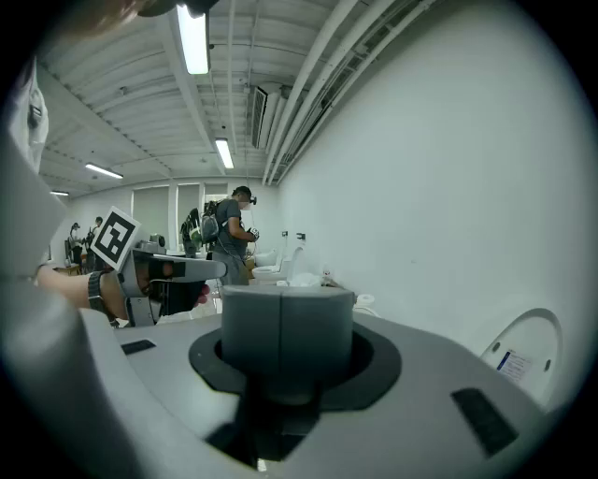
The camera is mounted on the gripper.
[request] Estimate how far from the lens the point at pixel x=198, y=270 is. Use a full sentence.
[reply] Along the camera's viewing axis, the point at pixel x=198, y=270 is 0.16m out.
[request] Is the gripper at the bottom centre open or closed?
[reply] The gripper looks closed, with its two grey fingers meeting at a seam.
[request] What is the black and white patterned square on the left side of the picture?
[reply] a fiducial marker
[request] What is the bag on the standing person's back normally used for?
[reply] carrying belongings
